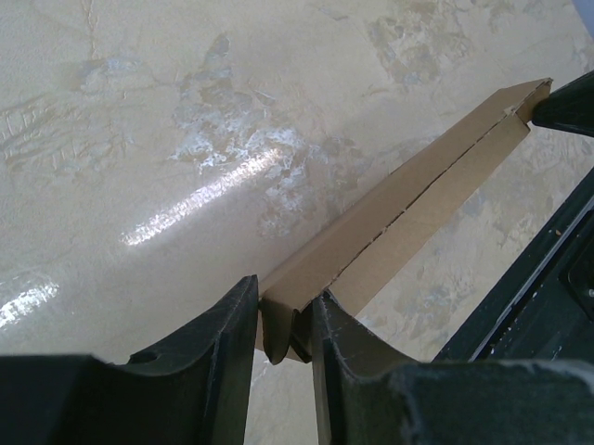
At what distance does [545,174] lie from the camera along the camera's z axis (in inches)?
17.21

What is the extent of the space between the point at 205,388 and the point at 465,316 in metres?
0.342

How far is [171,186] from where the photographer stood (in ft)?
0.857

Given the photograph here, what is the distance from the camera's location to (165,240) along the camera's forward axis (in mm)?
254

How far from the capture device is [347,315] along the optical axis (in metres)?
0.101

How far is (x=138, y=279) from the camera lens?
243 mm

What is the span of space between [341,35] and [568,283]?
370 millimetres

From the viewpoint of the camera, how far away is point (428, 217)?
178 millimetres

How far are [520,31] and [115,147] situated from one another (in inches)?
19.95

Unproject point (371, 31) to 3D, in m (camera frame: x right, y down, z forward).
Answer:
(0.069, -0.195, 0.362)

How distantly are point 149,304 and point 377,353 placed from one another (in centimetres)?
20.8

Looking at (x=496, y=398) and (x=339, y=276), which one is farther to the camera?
(x=339, y=276)

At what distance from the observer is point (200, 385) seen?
0.203 feet

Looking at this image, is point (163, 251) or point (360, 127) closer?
point (163, 251)

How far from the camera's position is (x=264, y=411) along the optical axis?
262 millimetres

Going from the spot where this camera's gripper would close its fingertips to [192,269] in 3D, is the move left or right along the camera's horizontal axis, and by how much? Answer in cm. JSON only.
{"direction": "left", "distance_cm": 7.1}

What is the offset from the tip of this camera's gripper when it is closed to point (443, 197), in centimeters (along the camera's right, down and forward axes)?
(7.9, -3.9, 3.5)

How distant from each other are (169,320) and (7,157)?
14.5cm

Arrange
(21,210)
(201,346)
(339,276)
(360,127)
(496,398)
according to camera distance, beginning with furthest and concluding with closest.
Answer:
(360,127), (21,210), (339,276), (201,346), (496,398)

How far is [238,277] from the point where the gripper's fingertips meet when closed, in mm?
129

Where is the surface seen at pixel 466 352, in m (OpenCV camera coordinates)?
(0.157, 0.123, 0.346)

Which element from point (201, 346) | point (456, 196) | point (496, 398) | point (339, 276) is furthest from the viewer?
point (456, 196)

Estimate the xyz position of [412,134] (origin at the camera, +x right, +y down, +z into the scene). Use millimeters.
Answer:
(110, -91, 361)

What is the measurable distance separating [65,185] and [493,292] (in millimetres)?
390

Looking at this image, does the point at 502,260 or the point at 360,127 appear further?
the point at 502,260

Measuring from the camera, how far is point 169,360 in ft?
0.224

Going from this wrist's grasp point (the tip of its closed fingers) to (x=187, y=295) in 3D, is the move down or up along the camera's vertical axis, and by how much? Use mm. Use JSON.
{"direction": "down", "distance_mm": 25}
